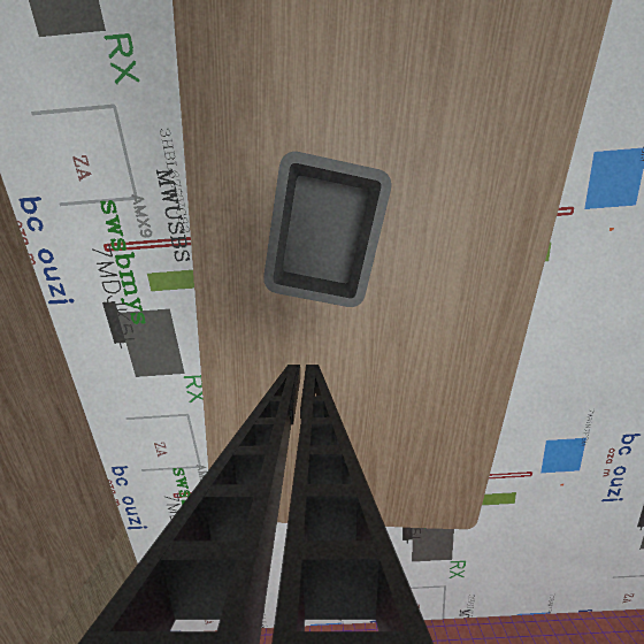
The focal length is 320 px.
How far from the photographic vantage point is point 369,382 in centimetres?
36.9

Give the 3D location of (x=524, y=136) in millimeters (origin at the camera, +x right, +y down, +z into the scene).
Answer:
(188, -172, 292)

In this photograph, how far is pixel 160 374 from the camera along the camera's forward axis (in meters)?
0.369

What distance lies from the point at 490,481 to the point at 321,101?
1.584ft

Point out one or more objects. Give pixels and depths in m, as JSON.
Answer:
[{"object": "bin", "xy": [324, 229], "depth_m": 0.314}]

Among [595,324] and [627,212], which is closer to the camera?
[627,212]

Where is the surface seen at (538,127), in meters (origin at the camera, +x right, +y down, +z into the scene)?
(0.199, -0.179, 0.290)

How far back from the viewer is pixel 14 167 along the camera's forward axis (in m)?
0.302

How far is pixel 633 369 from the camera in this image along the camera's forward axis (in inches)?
14.44

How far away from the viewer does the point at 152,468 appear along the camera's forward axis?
1.345ft

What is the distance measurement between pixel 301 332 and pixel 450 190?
20.7 centimetres

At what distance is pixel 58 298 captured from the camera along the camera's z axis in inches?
13.43

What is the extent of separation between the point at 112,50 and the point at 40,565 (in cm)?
74.6

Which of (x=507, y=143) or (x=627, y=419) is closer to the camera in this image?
(x=507, y=143)

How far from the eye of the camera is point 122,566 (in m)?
1.749

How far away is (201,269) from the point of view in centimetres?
33.0

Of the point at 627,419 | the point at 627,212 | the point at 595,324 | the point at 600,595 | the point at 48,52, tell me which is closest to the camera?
the point at 48,52

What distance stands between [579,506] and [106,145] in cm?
70.4
